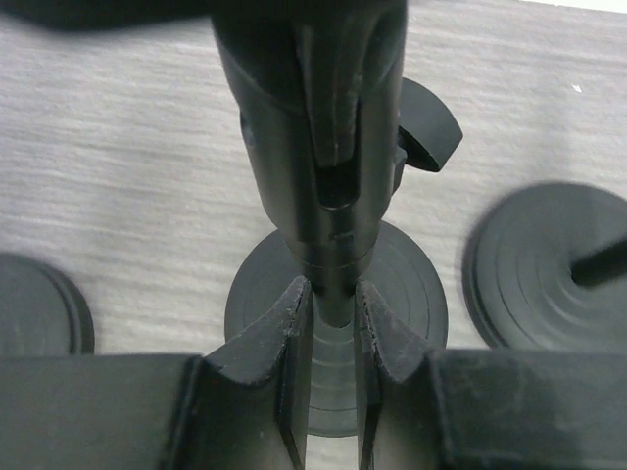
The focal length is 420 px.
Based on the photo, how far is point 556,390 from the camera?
31 millimetres

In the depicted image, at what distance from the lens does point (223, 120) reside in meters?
0.266

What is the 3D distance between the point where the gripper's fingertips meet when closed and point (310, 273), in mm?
24

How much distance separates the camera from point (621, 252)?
0.165 metres

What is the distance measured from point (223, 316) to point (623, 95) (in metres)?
0.278

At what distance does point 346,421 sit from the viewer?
0.634 feet

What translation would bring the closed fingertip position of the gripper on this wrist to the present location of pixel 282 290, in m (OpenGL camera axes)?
(-0.021, -0.009, -0.061)

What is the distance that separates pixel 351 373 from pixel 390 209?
0.308 ft

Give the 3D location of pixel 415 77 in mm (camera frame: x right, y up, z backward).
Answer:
(66, 101, -269)

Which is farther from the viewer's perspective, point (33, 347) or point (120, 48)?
point (120, 48)

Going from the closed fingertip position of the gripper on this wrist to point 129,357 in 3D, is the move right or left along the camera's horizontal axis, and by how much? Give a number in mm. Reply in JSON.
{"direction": "left", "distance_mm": 22}

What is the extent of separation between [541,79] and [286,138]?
25.5 centimetres

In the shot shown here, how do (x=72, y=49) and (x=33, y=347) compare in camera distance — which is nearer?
(x=33, y=347)

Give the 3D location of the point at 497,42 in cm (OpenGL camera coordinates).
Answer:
(12.3, 12.9, -27.5)

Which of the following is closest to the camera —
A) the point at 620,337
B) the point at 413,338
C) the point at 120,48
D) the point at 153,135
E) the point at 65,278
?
the point at 413,338

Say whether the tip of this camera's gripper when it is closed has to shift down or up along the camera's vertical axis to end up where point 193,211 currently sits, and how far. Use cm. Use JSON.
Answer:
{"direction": "up", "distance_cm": 3.2}

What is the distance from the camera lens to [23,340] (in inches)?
8.27

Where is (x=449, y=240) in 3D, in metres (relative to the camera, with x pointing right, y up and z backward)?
(0.075, -0.003, -0.231)

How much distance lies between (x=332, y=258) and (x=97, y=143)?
0.214m

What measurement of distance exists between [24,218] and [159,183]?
7.9 centimetres

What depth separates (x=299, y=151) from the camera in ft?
0.257

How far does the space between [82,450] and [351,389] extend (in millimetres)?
178

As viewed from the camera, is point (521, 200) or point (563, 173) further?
point (563, 173)

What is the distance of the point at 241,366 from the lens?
0.075m

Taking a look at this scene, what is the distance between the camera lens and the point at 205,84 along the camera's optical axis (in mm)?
277

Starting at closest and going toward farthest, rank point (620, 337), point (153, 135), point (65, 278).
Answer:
point (620, 337)
point (65, 278)
point (153, 135)

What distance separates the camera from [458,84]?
0.265 m
